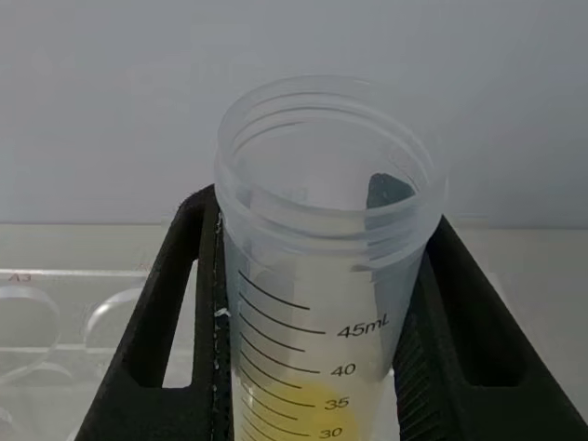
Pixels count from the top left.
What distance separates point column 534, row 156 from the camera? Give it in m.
0.286
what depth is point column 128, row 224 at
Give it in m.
0.291
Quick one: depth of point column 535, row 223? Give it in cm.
31.5
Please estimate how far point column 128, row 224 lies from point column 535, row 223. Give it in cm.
20.4
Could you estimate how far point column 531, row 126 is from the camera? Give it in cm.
27.5
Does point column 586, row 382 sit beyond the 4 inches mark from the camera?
yes
